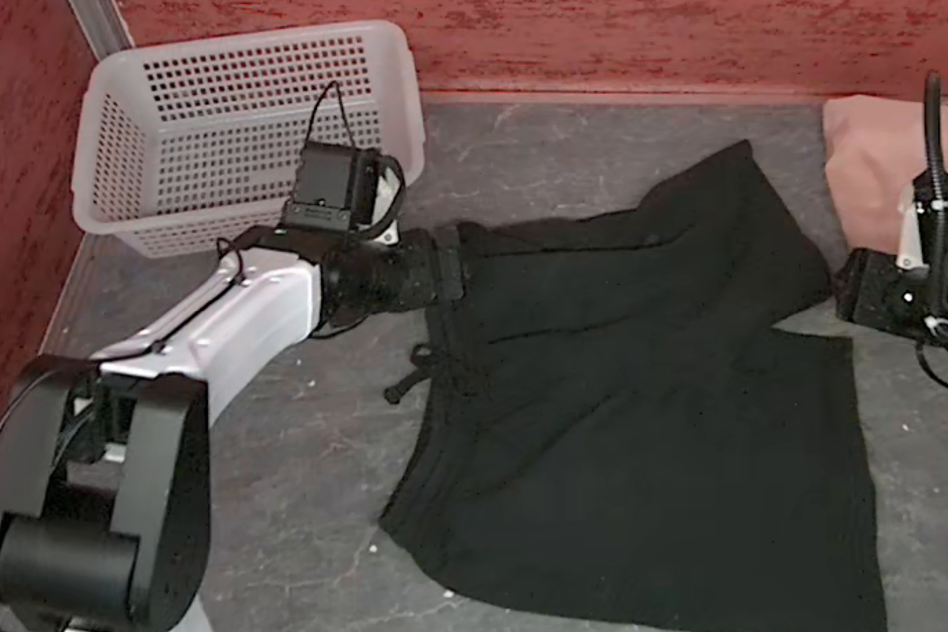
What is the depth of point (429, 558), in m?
0.867
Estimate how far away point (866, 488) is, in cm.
90.7
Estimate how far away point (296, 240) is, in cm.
70.3
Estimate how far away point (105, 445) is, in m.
0.522
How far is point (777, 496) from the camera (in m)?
0.897
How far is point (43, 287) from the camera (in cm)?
107.3
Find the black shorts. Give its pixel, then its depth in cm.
(634, 408), 94.5 cm
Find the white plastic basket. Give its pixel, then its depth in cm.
(185, 142), 118.4 cm
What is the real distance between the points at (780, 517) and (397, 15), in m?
0.690
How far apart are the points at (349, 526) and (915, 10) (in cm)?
83.5
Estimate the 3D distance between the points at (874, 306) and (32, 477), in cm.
81.2
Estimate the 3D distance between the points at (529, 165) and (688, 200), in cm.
19.5
